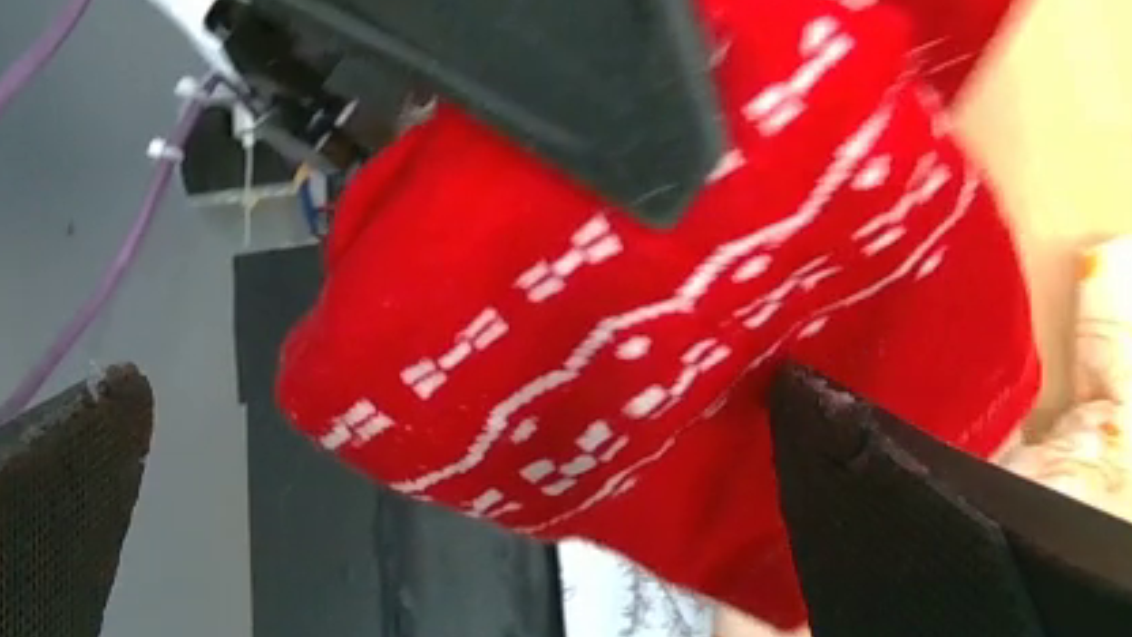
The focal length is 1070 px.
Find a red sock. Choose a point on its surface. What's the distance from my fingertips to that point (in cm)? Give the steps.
Where the fingertips would meet: pixel (456, 384), depth ≈ 14.9 cm
Red sock: pixel (540, 363), depth ≈ 12.1 cm
Ahead = object depth − fingertip depth = 12.1 − 14.9 = -2.8 cm
Right of the fingertips ≈ 1.0 cm
Down from the fingertips ≈ -0.6 cm
Total distance = √(ahead² + right² + down²) = √((-2.8)² + 1.0² + (-0.6)²) = 3.0 cm
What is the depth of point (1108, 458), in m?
0.333
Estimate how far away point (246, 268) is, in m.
0.462
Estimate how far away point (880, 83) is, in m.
0.111
